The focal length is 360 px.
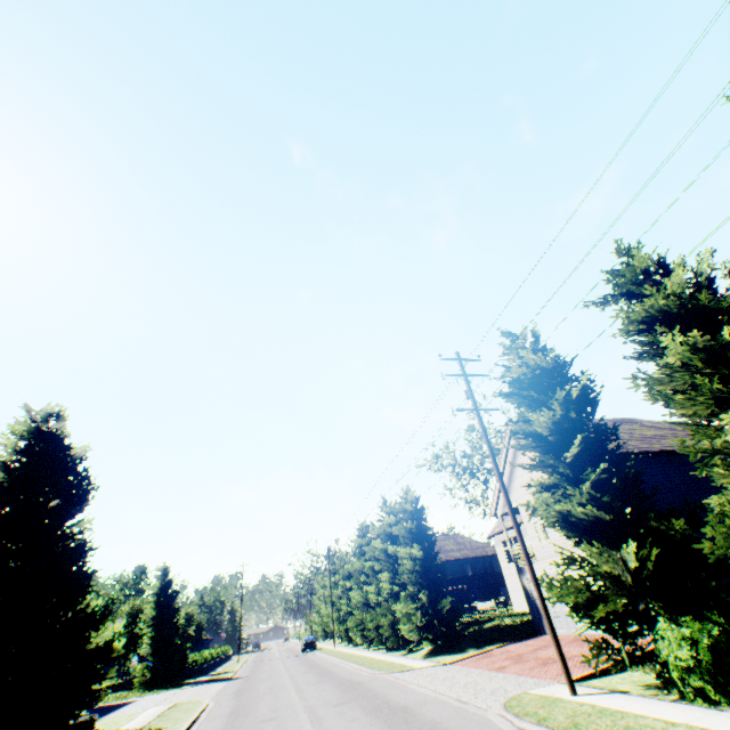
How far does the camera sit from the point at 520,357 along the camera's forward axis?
15.9m

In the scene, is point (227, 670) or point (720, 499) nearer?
point (720, 499)

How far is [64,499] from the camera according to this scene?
691 inches

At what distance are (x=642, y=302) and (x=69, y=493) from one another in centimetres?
2503

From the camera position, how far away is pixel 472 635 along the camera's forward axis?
23.6 m

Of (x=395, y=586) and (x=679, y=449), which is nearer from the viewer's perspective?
(x=679, y=449)

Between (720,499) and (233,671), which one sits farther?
(233,671)

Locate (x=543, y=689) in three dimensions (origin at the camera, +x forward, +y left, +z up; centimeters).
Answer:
(1118, -547, -994)

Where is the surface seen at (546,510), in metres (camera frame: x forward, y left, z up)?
(12.58, -6.27, -5.01)

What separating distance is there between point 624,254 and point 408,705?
16.1m

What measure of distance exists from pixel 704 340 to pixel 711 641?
684 cm

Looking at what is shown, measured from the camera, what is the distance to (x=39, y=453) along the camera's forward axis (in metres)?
18.4

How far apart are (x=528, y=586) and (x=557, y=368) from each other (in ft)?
52.6

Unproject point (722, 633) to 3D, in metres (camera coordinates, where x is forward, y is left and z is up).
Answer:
(8.28, -8.11, -6.09)

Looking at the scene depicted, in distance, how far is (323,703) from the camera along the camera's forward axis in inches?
583

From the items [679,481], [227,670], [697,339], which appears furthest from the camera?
[227,670]

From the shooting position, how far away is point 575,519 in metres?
11.3

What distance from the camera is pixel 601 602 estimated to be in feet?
36.0

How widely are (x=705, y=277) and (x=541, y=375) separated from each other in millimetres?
6060

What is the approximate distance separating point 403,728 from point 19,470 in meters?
19.9

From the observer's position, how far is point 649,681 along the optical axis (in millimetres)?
10641

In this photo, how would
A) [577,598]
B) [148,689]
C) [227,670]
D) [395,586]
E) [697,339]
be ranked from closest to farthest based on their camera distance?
[697,339] < [577,598] < [395,586] < [148,689] < [227,670]

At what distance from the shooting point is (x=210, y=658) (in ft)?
147
